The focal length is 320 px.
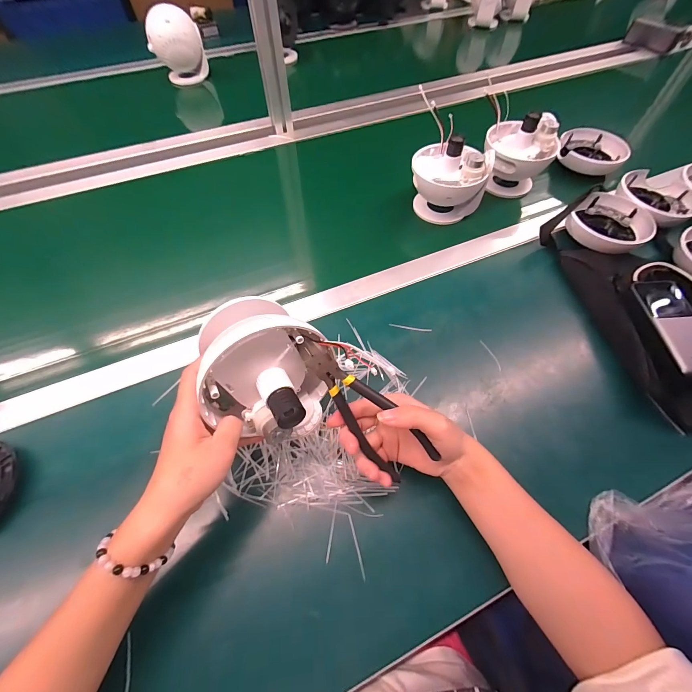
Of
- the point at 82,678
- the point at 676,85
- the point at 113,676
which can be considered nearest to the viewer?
the point at 82,678

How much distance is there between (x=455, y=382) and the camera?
386mm

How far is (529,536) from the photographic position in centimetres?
25.6

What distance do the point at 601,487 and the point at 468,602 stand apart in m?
0.181

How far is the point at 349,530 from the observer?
12.02 inches

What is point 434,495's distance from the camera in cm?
32.0

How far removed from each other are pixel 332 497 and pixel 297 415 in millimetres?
124

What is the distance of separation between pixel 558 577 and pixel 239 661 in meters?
0.265

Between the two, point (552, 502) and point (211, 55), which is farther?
point (211, 55)

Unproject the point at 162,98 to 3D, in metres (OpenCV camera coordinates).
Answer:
(-0.515, -0.693, 0.886)

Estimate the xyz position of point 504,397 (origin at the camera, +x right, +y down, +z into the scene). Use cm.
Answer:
(18.8, 6.1, 37.4)

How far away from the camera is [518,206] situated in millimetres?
618

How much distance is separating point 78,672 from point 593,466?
0.474m

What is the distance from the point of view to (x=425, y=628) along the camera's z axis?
270mm

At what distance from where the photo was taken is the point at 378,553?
29.8cm

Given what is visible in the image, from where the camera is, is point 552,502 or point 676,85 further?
point 676,85

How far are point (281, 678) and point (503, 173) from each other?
71.4 cm

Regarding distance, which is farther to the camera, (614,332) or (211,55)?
(211,55)

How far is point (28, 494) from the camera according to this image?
321mm

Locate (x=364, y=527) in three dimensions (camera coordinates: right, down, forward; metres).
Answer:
(0.018, 0.176, 0.307)

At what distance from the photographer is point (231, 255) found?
70.4 cm

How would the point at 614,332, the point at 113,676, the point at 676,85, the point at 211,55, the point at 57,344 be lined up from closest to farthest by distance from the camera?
the point at 113,676 < the point at 614,332 < the point at 57,344 < the point at 211,55 < the point at 676,85

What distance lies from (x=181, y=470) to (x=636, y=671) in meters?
0.345
